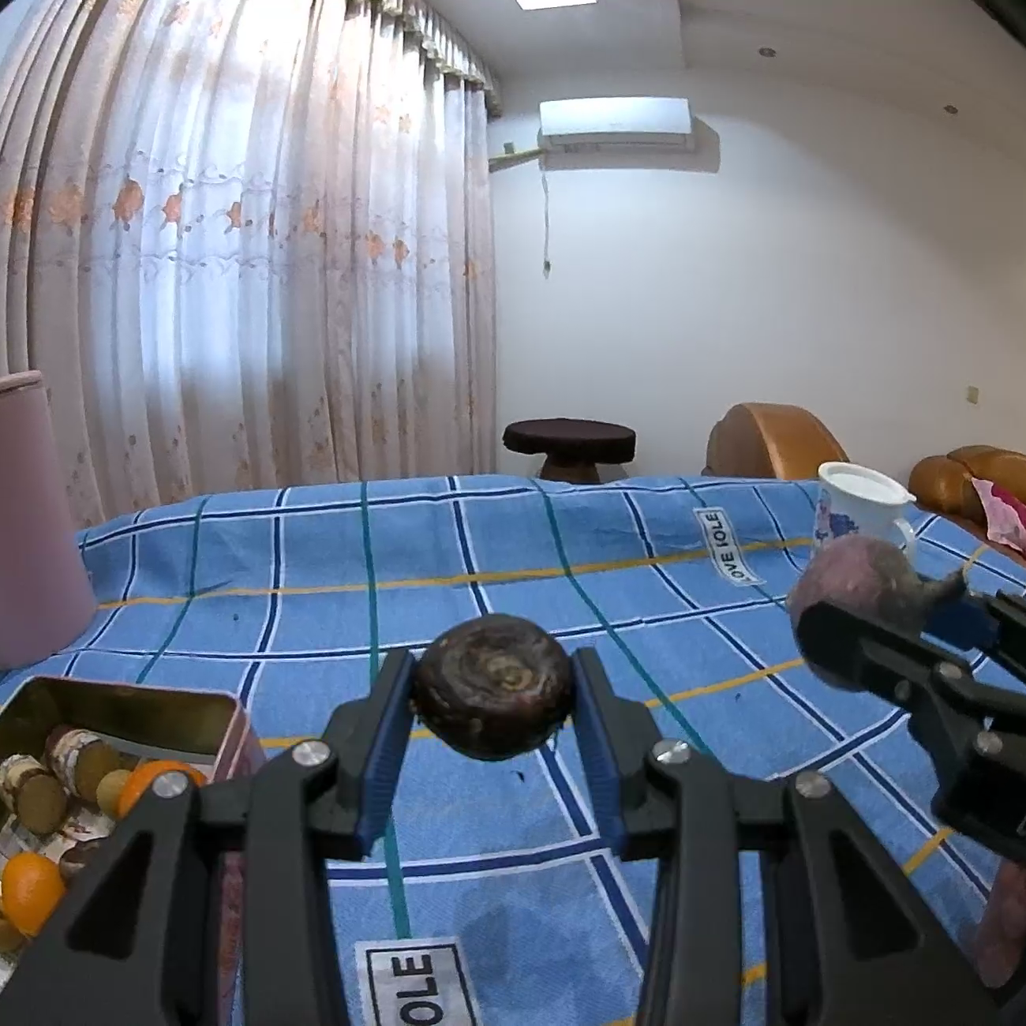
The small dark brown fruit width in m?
0.035
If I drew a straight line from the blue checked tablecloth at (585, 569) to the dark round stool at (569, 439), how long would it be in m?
1.689
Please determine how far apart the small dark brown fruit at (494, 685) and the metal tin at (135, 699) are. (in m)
0.193
